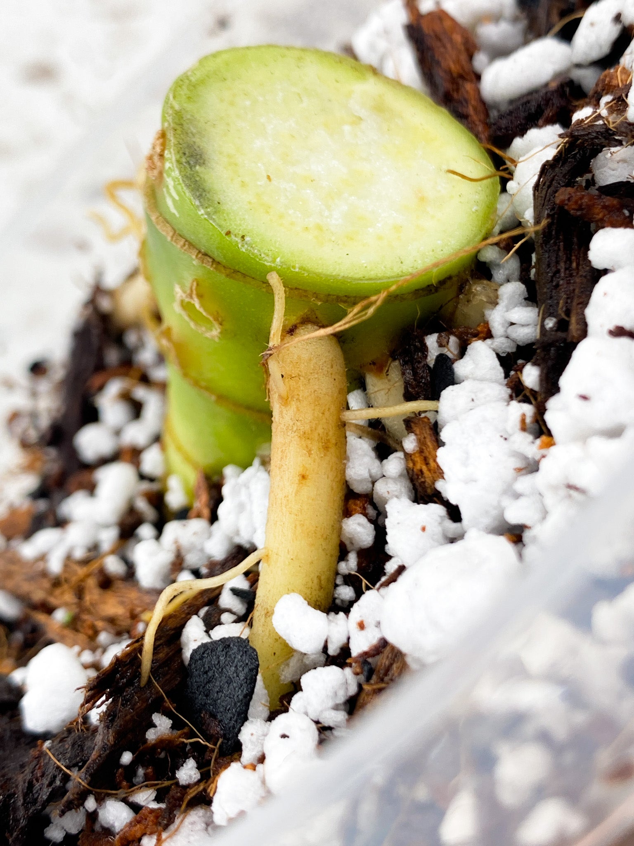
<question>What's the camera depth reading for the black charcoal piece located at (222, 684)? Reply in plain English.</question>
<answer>The camera is 9.6 cm from the black charcoal piece located at (222, 684).</answer>
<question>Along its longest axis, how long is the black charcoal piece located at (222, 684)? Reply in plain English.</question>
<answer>1.0 cm.</answer>
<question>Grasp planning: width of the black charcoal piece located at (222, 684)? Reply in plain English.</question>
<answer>Somewhere near 0.6 cm.</answer>
